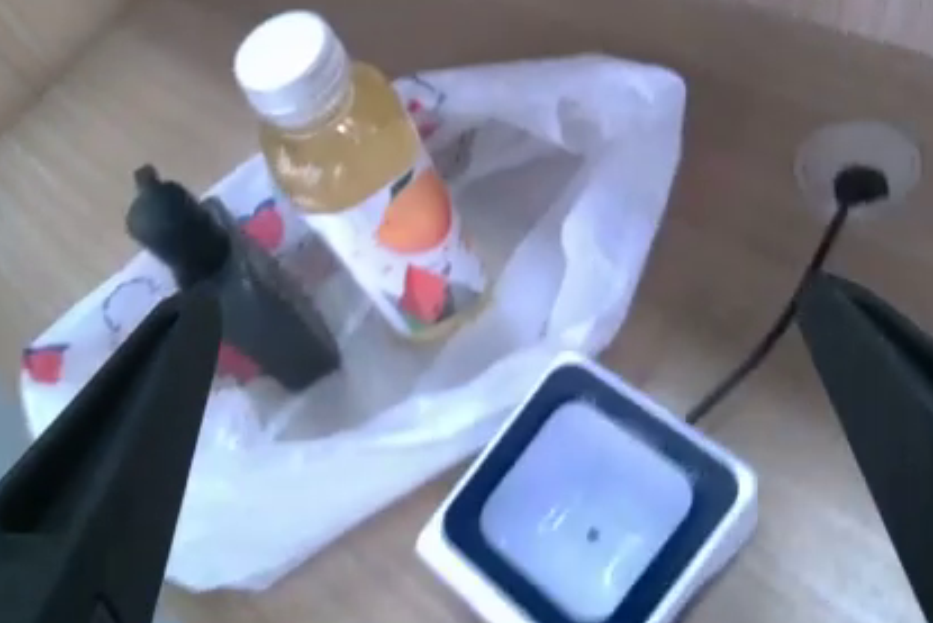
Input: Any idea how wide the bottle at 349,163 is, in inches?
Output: 2.2 inches
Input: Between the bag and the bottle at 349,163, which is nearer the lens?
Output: the bottle
